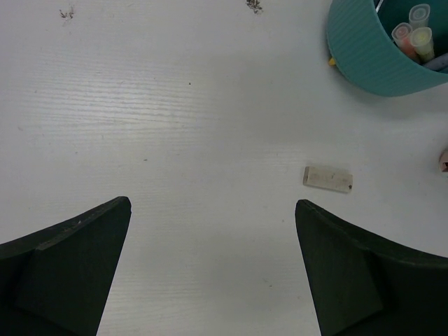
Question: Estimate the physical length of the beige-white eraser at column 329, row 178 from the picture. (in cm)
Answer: 5.6 centimeters

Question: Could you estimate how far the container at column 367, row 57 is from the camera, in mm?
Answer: 251 millimeters

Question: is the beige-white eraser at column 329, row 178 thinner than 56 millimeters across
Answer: Yes

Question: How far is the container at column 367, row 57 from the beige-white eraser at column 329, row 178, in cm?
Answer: 12.5 centimeters

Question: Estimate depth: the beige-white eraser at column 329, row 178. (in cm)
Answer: 30.2 centimeters

